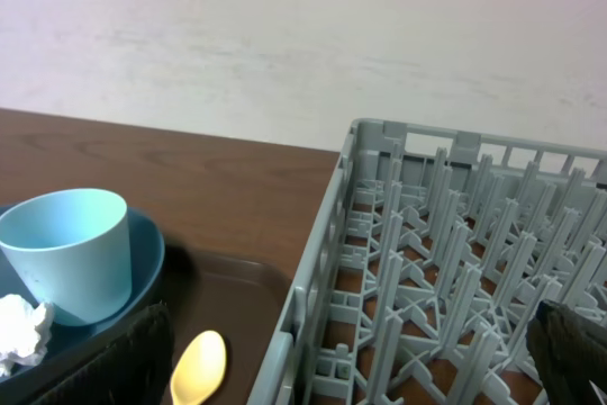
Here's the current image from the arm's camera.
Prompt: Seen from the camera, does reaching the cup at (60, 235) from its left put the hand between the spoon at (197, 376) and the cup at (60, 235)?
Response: No

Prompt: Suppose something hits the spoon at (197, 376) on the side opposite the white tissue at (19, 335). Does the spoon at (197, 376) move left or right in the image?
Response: Left

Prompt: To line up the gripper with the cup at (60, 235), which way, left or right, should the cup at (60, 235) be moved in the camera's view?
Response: Right

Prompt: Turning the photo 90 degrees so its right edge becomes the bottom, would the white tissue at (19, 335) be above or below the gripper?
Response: Above

